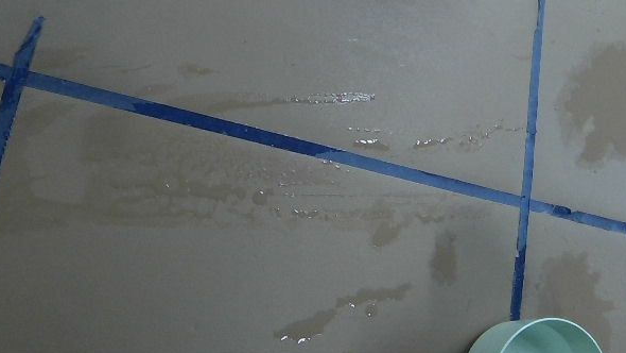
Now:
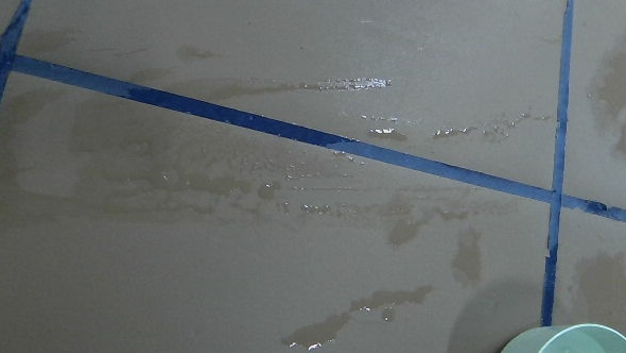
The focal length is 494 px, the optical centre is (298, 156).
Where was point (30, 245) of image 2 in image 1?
[43, 247]
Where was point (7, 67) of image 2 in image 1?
[21, 83]
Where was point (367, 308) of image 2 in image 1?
[352, 305]
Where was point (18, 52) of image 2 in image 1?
[31, 69]
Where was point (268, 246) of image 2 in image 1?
[262, 248]
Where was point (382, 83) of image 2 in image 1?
[367, 97]
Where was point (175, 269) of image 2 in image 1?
[176, 269]
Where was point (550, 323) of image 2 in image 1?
[518, 318]
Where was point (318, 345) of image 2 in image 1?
[307, 338]
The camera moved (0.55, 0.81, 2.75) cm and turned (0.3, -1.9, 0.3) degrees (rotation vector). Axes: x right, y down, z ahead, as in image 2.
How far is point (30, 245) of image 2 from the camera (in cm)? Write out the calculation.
Same point in image 1: (43, 247)
Lens distortion: small
Corrected for the turn = (43, 247) rotated by (-0.3, 1.9, -0.3) degrees = (64, 249)
Parallax in x = 64 - 30 = 34 px
Pixels from centre = 64 - 298 = -234 px
Depth = (focal length · move right - pixels from centre · move ahead) / parallax = (494 · 0.55 - (-234) · 2.75) / 34 = (271.7 - (-643.5)) / 34 = 915.2 / 34 = 26.9 cm
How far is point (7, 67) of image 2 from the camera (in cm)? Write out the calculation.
Same point in image 1: (21, 83)
Lens distortion: small
Corrected for the turn = (21, 83) rotated by (-0.3, 1.9, -0.3) degrees = (42, 88)
Parallax in x = 42 - 7 = 35 px
Pixels from centre = 42 - 298 = -256 px
Depth = (focal length · move right - pixels from centre · move ahead) / parallax = (494 · 0.55 - (-256) · 2.75) / 35 = (271.7 - (-704)) / 35 = 975.7 / 35 = 27.9 cm
